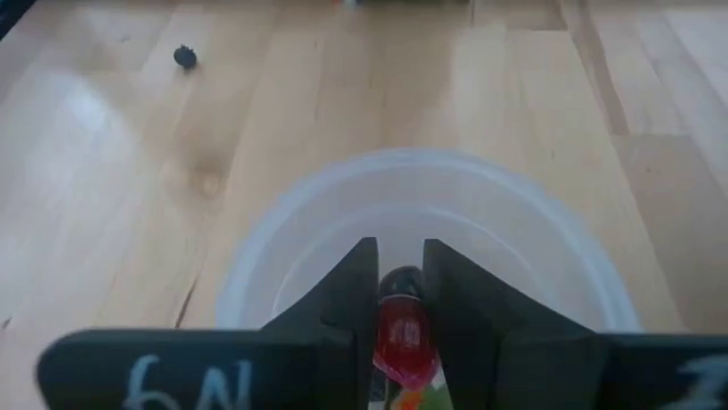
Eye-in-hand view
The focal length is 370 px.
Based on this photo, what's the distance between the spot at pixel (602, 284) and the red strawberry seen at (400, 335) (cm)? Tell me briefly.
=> Approximately 5.9 centimetres.
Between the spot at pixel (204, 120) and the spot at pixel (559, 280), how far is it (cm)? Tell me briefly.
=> Around 23.1 centimetres, point to point.
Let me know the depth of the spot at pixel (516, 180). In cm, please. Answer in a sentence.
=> That's 11.6 centimetres.
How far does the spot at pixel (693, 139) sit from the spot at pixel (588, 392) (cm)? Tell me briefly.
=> 24.7 centimetres
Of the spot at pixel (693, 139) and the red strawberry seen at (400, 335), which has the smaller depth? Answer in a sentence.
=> The closer one is the red strawberry seen at (400, 335).
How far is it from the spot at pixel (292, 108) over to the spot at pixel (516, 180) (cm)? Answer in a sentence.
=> My estimate is 17.4 centimetres.
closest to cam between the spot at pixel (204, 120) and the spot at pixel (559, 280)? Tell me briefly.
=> The spot at pixel (559, 280), it seems.
